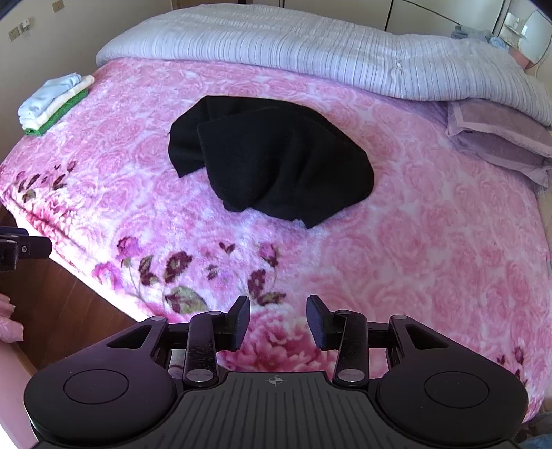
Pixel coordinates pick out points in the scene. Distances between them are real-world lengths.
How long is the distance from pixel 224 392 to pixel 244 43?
0.97 m

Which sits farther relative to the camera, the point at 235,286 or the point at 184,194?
the point at 184,194

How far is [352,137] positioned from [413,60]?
0.46m

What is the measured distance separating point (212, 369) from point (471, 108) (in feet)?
2.90

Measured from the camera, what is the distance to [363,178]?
49.5cm

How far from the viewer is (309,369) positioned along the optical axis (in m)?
0.35

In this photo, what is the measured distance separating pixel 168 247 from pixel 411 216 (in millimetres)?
492

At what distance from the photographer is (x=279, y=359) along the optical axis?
363mm

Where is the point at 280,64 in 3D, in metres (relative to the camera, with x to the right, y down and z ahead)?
(0.013, -0.590, 0.718)

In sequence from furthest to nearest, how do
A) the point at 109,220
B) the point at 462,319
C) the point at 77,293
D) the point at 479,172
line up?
the point at 77,293 → the point at 479,172 → the point at 109,220 → the point at 462,319

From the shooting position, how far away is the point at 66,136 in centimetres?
59.8

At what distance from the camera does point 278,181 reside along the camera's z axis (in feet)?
1.43

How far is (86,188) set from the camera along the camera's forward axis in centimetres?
49.8

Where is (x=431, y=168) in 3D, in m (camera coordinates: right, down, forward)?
(0.407, -0.188, 0.568)

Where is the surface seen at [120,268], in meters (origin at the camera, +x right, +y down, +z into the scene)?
(-0.291, 0.053, 0.417)

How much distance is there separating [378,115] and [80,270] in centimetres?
86.7

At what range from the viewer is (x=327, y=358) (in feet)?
1.19

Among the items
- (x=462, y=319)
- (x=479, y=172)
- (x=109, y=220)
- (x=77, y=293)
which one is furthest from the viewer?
(x=77, y=293)

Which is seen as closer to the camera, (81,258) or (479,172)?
(81,258)

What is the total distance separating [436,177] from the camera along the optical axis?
0.55 meters

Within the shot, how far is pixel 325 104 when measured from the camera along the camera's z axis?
66.5 centimetres

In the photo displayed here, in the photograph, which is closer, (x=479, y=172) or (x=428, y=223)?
(x=428, y=223)

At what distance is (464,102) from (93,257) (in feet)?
3.50
